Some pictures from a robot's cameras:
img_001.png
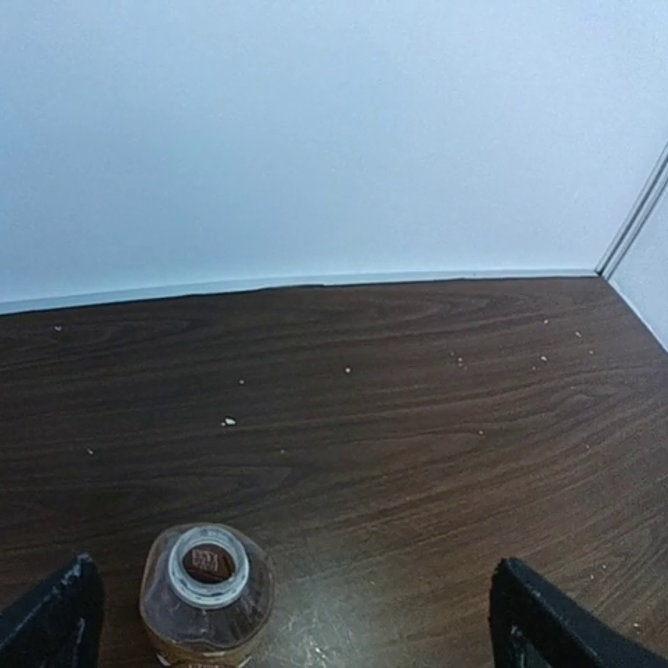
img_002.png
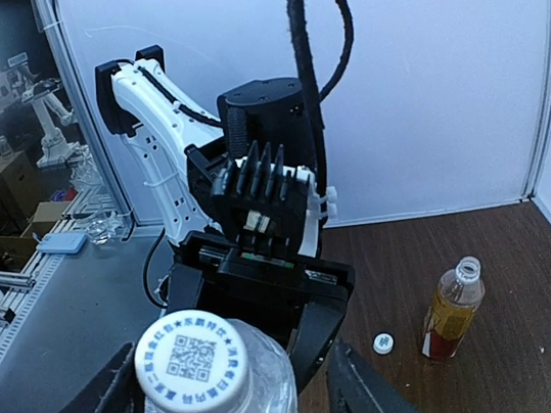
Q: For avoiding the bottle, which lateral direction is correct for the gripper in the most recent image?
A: left
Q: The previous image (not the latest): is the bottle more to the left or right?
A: left
